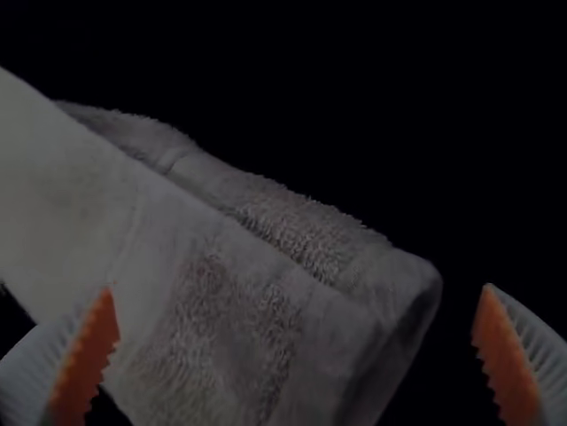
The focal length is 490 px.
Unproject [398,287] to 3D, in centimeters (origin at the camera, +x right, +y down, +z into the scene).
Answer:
(2.4, 1.4, 10.4)

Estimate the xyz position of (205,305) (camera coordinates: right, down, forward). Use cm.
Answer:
(-2.1, 2.1, 12.2)

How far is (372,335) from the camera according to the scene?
0.100 m

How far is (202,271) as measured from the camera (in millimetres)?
123

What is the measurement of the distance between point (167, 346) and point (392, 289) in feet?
0.205

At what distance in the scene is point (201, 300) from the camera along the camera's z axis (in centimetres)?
12.3

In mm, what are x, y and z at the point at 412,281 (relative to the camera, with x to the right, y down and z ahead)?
(27, 13, 105)

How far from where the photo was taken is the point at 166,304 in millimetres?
127

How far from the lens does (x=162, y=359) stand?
0.412 ft

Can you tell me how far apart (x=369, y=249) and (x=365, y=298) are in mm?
13

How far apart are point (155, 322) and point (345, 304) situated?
0.055 m

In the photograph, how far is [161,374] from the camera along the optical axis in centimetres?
12.6

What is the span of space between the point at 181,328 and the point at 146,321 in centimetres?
1.2

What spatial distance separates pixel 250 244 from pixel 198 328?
2.7cm

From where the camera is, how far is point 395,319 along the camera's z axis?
0.333 feet

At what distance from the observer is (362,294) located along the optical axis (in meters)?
0.104

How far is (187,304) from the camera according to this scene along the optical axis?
0.124 meters
